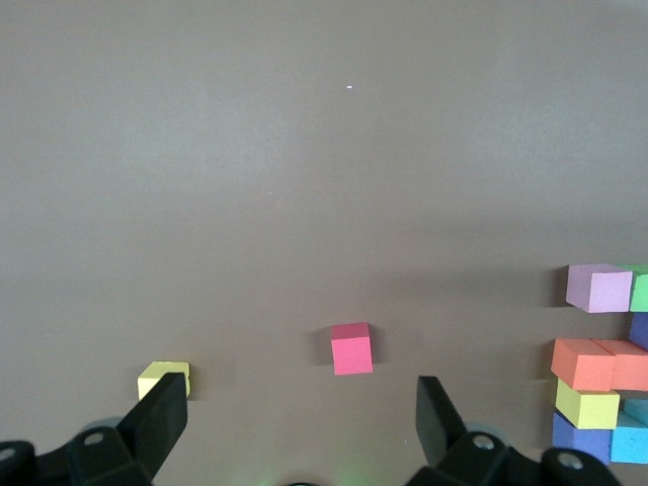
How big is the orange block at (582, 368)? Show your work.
Actual size ≈ 8.3 cm
Edge pixels: (581, 390), (584, 339)
Size in pixels = √((584 − 581)² + (390 − 339)²) = 51 px
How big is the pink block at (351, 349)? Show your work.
Actual size ≈ 7.6 cm
Edge pixels: (349, 324), (354, 373)
Size in pixels = √((354 − 349)² + (373 − 324)²) = 49 px
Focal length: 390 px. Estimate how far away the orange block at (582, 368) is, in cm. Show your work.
Distance from the camera = focal length × actual size ÷ size in pixels = 390 × 8.3 ÷ 51 = 63.5 cm
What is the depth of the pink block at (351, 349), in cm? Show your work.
Distance from the camera = focal length × actual size ÷ size in pixels = 390 × 7.6 ÷ 49 = 60.5 cm
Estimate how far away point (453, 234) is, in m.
0.633
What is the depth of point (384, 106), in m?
0.601
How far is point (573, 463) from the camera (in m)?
0.094
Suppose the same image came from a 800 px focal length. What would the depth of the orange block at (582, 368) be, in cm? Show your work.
Distance from the camera = focal length × actual size ÷ size in pixels = 800 × 8.3 ÷ 51 = 130.2 cm
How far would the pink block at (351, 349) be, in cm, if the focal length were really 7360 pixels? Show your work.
Distance from the camera = focal length × actual size ÷ size in pixels = 7360 × 7.6 ÷ 49 = 1141.6 cm
